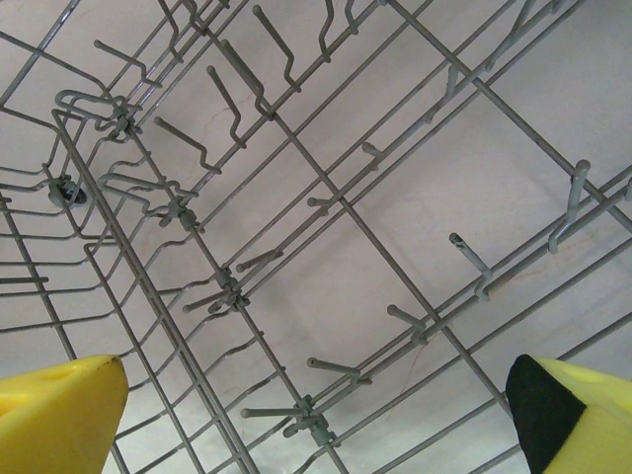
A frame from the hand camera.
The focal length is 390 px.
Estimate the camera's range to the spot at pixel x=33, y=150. 449 millimeters
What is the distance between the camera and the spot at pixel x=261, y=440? 280 millimeters
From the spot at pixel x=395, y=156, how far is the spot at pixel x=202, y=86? 195 millimeters
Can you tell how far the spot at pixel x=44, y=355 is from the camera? 416 millimeters
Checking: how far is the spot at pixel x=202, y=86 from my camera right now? 356 millimeters
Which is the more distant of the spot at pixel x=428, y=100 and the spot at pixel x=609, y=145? the spot at pixel x=428, y=100
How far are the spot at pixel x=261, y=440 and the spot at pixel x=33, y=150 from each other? 418 millimeters
